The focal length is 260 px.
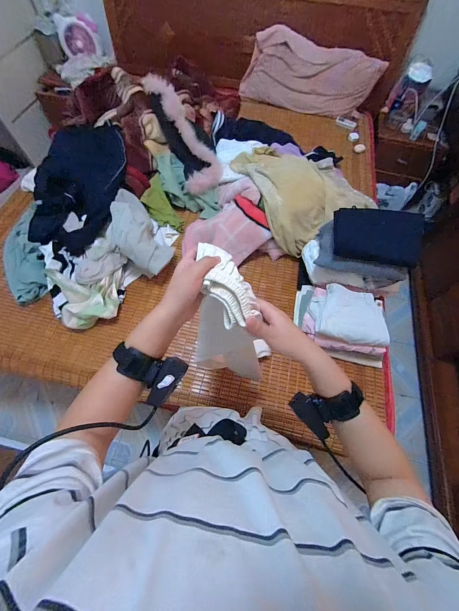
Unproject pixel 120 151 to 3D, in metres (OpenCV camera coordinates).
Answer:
(-0.489, -0.695, 1.152)

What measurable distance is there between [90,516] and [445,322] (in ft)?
5.49

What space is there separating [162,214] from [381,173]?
5.275 ft

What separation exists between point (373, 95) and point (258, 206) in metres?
1.39

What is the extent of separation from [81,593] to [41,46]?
113.51 inches

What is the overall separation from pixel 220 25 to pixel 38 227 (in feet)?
5.29

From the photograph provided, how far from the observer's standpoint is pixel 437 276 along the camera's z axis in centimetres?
147.3

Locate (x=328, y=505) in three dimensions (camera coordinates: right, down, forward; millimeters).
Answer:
(98, 198, 253)

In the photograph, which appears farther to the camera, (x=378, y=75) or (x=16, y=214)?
(x=378, y=75)

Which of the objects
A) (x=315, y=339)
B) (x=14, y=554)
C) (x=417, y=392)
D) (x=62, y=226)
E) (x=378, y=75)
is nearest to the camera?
(x=14, y=554)

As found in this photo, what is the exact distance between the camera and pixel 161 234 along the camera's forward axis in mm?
1159

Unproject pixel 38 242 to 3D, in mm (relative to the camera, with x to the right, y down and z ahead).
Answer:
(-799, -264, 1072)

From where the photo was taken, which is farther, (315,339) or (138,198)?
(138,198)

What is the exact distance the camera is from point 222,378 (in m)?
0.88

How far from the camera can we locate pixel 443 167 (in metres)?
1.64

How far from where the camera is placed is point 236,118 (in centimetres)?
164.1

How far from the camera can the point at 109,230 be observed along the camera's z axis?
40.05 inches

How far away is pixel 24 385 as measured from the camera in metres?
1.33

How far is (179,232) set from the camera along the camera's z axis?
1182mm

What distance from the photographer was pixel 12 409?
1.29 metres

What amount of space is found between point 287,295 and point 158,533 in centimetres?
94.2

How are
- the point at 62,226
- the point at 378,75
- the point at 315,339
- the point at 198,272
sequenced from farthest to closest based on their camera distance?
1. the point at 378,75
2. the point at 62,226
3. the point at 315,339
4. the point at 198,272
